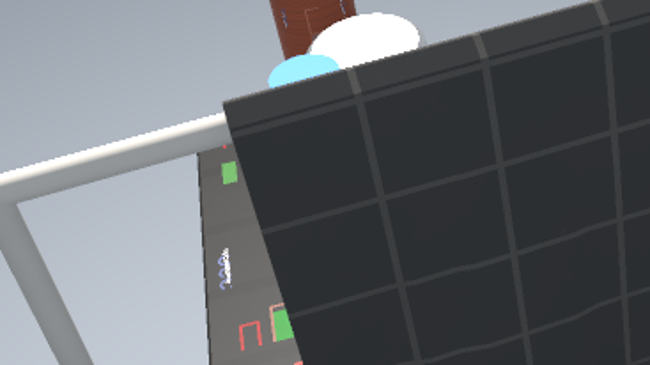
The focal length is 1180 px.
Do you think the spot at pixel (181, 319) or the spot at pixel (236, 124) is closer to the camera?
The spot at pixel (236, 124).

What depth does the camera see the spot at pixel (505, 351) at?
36.6 centimetres.

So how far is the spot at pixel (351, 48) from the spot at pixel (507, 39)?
42.1 centimetres.

